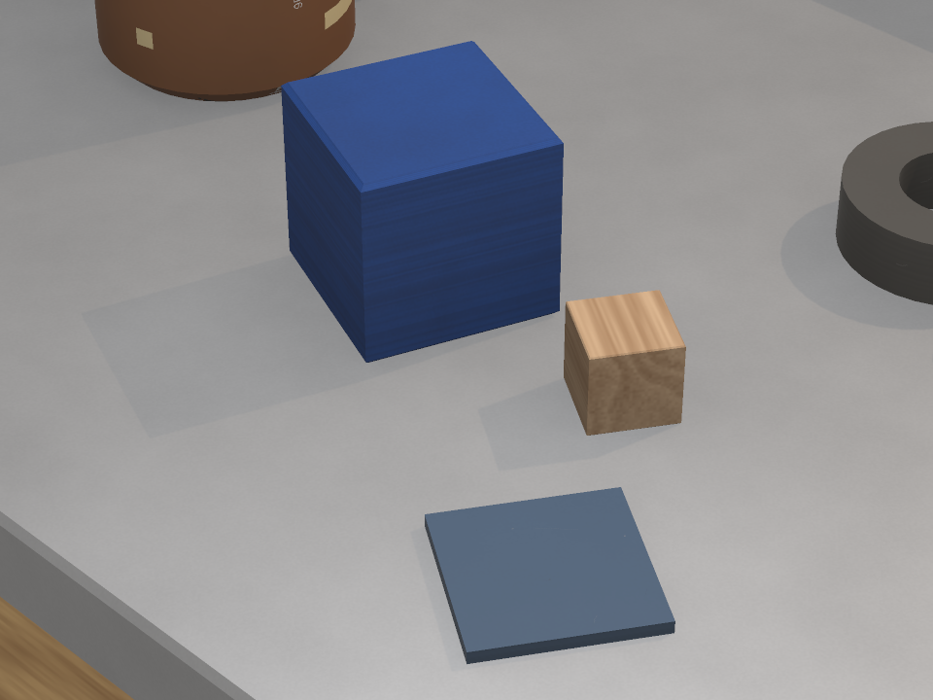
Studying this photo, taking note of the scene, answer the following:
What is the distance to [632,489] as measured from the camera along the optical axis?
63.0 cm

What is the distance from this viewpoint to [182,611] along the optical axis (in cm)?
59.6

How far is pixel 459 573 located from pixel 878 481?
0.109 metres

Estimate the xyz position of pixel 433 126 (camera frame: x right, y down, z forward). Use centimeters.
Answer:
(-0.8, -5.7, 65.9)

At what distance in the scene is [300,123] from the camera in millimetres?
670

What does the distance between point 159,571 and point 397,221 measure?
0.353 ft

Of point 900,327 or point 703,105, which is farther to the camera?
point 703,105

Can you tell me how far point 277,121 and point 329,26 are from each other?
0.033 m

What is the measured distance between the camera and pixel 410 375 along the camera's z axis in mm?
667

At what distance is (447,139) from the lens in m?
0.654

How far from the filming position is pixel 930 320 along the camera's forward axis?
686 millimetres

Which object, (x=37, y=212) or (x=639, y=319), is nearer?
(x=639, y=319)

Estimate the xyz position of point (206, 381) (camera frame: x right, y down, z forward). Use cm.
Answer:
(-6.7, 0.8, 66.5)

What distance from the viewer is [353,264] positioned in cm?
65.8

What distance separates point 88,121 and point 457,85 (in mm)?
142

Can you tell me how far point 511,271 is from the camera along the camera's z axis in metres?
0.672

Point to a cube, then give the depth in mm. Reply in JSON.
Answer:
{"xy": [624, 362], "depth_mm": 635}

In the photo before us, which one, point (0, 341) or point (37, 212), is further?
point (37, 212)
